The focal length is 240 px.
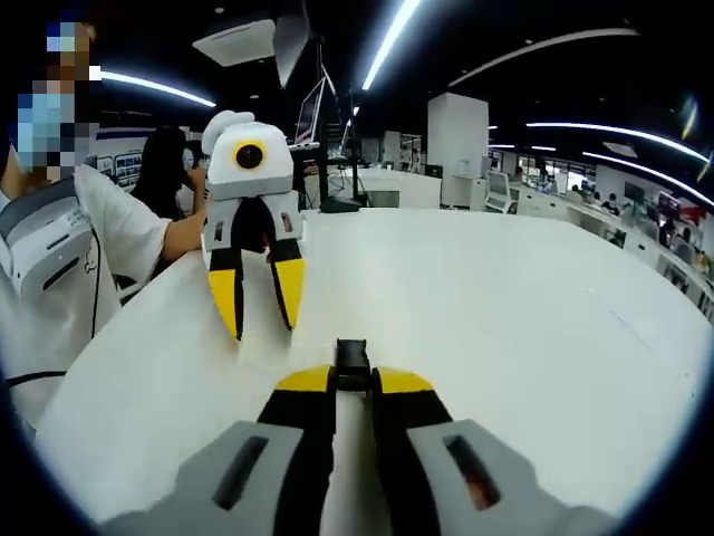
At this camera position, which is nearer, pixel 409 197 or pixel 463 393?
pixel 463 393

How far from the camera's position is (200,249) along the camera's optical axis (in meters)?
0.338

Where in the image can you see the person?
(125,229)

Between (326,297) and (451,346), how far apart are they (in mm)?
119

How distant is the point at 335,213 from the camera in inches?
21.08

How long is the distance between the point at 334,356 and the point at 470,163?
496.8 centimetres

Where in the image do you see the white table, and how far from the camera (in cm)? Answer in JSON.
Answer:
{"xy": [502, 324], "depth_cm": 16.9}

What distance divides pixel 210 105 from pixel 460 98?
17.753 ft

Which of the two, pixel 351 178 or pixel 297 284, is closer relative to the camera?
pixel 297 284

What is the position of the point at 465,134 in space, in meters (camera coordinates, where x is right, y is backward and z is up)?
(2.264, -3.873, 2.726)

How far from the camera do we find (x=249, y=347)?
0.153m

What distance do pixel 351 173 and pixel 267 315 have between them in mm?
1890

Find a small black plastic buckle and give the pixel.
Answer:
[351,360]

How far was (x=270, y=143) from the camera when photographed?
0.549ft

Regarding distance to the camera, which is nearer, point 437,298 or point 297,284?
point 297,284

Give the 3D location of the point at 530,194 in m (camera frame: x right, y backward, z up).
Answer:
(2.125, -2.165, 0.878)

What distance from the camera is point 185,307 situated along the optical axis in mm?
191

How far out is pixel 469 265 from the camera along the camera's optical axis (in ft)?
0.908

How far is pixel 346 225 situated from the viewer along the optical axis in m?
0.444

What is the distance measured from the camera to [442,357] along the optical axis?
0.470 feet
